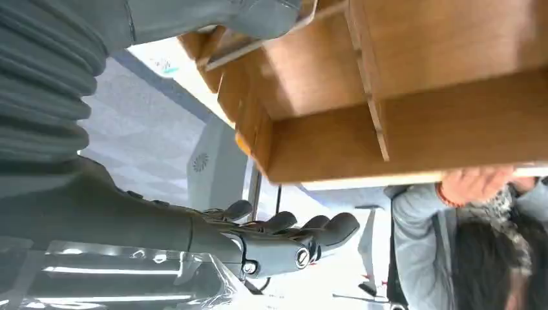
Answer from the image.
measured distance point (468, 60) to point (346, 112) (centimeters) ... 9.1
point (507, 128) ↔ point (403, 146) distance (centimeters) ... 6.0
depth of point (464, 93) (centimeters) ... 19.5
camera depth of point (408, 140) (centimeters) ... 20.1
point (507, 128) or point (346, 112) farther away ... point (346, 112)
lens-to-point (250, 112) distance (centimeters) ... 23.7
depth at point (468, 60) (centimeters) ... 18.6
